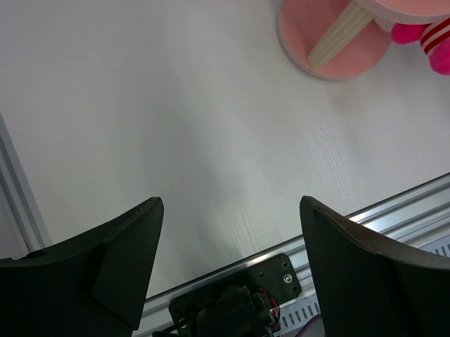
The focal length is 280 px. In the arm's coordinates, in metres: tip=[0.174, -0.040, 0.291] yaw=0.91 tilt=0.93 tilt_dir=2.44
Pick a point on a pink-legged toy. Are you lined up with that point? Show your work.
Pink-legged toy: at (433, 35)
Going straight down, the gripper lands at: (222, 191)
Gap right in the picture ≈ 0.245 m
Gap up in the picture ≈ 0.184 m
Picture right, in the arm's axes = (cos(yaw), sin(yaw)) = (cos(0.91), sin(0.91)) = (0.614, 0.790)
Picture up, in the arm's axes = (-sin(yaw), cos(yaw)) = (-0.790, 0.614)
Move = gap right × picture right + gap up × picture up = 0.245 × (0.614, 0.790) + 0.184 × (-0.790, 0.614) = (0.005, 0.307) m
New position = tip + move = (0.174, -0.040) + (0.005, 0.307) = (0.179, 0.267) m
Distance to move = √(0.005² + 0.307²) = 0.307 m
Lined up (within 0.02 m)? 0.307 ≥ 0.02, so no
